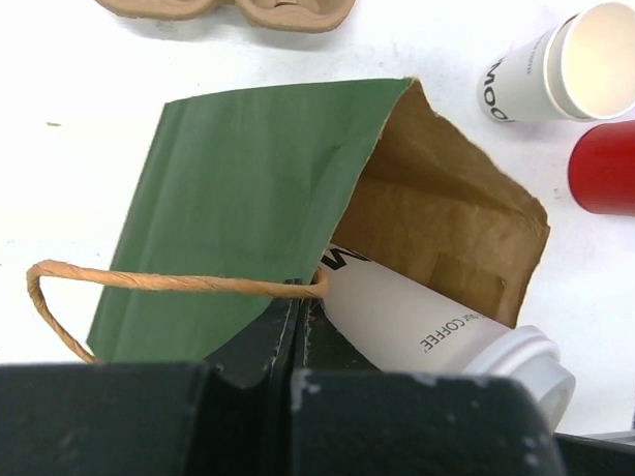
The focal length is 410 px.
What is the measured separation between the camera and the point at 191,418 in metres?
0.034

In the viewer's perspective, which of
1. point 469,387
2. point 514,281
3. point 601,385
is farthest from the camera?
point 601,385

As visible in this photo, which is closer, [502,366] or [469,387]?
[469,387]

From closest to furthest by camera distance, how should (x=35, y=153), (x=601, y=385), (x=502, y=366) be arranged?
(x=502, y=366) < (x=35, y=153) < (x=601, y=385)

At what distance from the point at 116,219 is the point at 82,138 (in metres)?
0.076

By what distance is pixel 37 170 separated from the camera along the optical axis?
1.148 feet

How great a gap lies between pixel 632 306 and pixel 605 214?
0.135 m

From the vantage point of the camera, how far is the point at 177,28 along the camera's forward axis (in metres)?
0.358

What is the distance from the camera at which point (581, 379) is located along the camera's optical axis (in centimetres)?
52.3

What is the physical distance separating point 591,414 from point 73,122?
0.694 metres

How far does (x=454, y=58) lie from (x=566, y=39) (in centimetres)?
12.8

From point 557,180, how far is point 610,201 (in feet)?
0.188

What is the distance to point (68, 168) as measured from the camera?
35.5cm

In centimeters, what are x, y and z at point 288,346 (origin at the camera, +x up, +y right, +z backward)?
(-2.3, -0.6, -8.6)

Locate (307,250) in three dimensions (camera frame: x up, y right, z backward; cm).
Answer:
(-0.5, -0.4, -15.0)

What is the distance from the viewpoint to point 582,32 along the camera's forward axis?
0.312 meters

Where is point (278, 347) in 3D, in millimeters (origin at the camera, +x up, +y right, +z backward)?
(-23, -8, -86)

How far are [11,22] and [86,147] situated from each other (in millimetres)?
110

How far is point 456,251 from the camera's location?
22.7 cm

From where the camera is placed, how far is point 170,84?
0.364 m

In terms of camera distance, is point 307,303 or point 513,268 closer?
point 307,303

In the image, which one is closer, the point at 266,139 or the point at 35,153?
the point at 266,139

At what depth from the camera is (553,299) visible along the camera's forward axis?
494 mm
